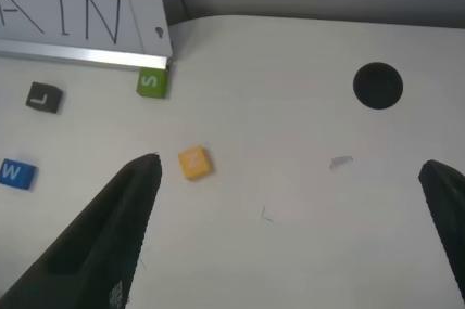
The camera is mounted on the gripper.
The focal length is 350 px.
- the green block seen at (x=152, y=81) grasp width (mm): 33
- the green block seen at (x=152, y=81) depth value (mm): 407
